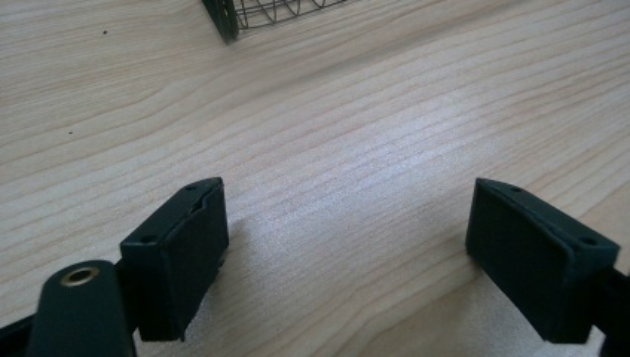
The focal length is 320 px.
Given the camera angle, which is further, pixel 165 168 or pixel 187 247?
pixel 165 168

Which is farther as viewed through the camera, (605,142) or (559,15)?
(559,15)

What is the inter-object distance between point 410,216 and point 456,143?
3.7cm

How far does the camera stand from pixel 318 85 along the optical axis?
137 mm

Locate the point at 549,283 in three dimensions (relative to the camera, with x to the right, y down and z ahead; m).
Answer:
(0.046, 0.020, 0.063)

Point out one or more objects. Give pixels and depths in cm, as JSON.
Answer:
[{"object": "basket", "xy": [223, 23], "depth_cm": 14.2}]

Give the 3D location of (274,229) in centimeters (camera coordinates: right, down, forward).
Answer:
(-1.4, 1.7, 10.6)

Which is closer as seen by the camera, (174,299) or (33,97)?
(174,299)

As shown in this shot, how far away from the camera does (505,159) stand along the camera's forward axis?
11.9 centimetres

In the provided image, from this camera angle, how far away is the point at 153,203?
11.1cm

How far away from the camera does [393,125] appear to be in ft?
0.415

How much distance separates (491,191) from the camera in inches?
3.11

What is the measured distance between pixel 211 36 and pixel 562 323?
0.534 ft

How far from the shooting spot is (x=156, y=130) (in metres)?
0.126

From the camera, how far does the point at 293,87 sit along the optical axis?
0.447 ft

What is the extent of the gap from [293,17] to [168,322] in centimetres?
14.4

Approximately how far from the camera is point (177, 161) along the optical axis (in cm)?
11.9

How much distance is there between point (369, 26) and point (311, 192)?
0.093 metres
